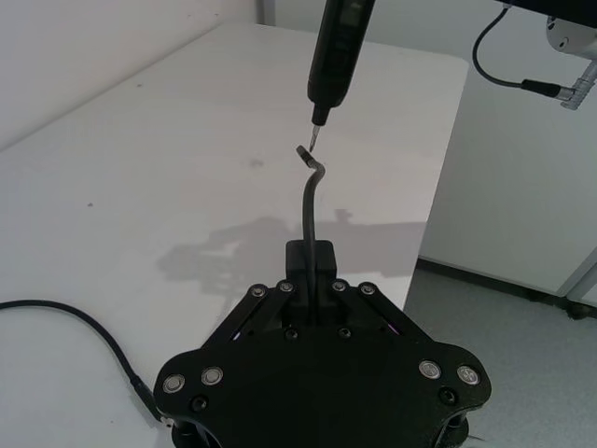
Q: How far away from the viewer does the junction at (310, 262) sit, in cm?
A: 15.9
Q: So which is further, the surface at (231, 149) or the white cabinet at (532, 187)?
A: white cabinet at (532, 187)
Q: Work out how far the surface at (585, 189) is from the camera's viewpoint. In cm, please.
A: 83.4
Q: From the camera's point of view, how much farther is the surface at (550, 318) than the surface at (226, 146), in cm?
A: 58.9
